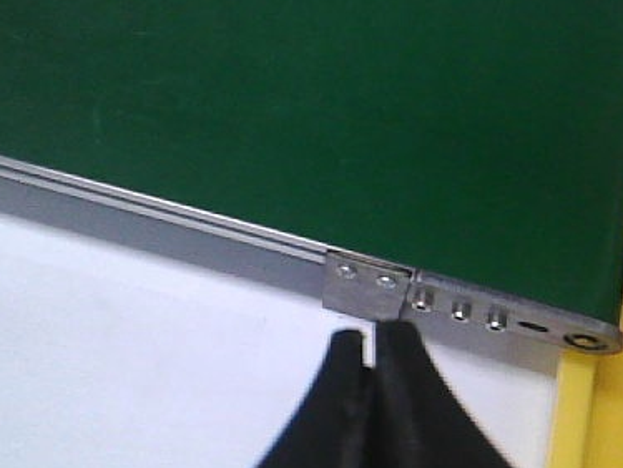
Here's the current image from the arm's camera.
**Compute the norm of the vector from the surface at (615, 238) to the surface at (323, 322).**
130 millimetres

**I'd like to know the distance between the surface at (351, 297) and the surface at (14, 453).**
147 millimetres

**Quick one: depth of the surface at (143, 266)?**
373 millimetres

